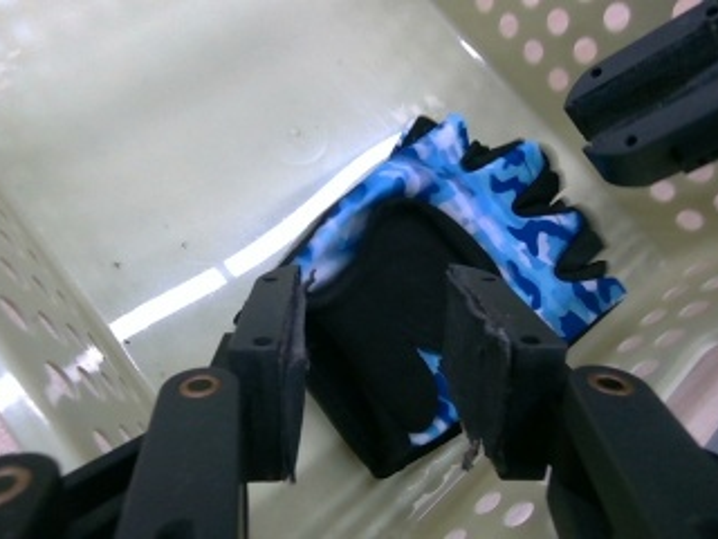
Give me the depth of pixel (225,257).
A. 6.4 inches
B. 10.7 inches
A

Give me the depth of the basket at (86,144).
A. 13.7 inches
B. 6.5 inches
B

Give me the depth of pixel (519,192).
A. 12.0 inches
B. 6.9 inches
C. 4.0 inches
B

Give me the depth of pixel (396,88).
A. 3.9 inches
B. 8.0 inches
B

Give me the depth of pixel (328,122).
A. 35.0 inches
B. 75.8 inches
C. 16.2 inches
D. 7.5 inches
D

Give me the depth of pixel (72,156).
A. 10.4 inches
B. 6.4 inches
B

